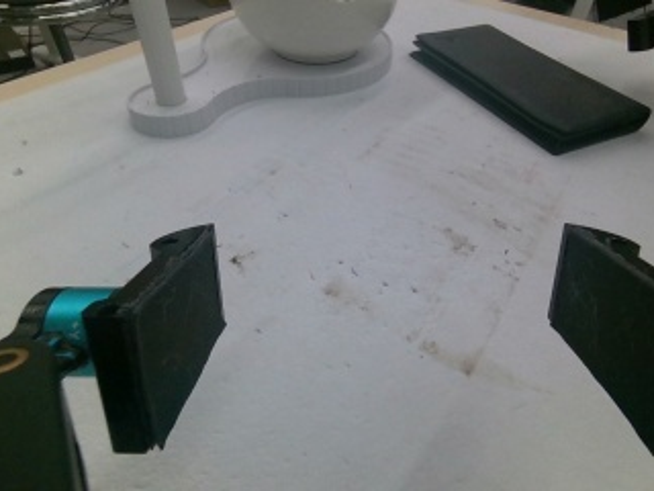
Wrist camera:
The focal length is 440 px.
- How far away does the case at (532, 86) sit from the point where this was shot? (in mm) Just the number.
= 341
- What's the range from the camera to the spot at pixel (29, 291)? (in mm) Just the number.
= 203
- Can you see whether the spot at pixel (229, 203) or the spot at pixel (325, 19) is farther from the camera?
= spot at pixel (325, 19)
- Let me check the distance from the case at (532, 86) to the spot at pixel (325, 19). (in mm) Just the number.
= 169
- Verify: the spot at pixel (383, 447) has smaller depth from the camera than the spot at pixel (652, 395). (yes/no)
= no
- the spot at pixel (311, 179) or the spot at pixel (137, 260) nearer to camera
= spot at pixel (137, 260)
